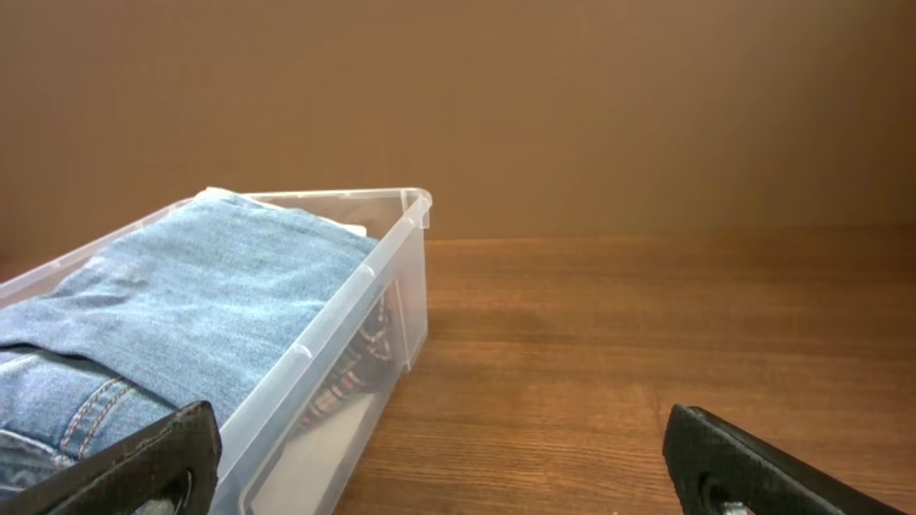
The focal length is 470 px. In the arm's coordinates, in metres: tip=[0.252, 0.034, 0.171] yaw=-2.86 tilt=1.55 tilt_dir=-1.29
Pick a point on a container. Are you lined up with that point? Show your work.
Container: pixel (296, 479)
Where the gripper would land if it went straight down: below the image
Gap right in the image ≈ -0.108 m
Gap up in the image ≈ 0.116 m
Image right, in the arm's axes = (cos(yaw), sin(yaw)) = (cos(-2.86), sin(-2.86)) = (-0.961, -0.278)
Image up, in the arm's axes = (-sin(yaw), cos(yaw)) = (0.278, -0.961)
Move = gap right × image right + gap up × image up = -0.108 × (-0.961, -0.278) + 0.116 × (0.278, -0.961) = (0.136, -0.081) m
Goal = tip + move = (0.252, 0.034) + (0.136, -0.081) = (0.388, -0.047) m
Length of the move = √(0.136² + (-0.081)²) = 0.158 m
Lined up (within 0.02 m)? 0.158 ≥ 0.02, so no
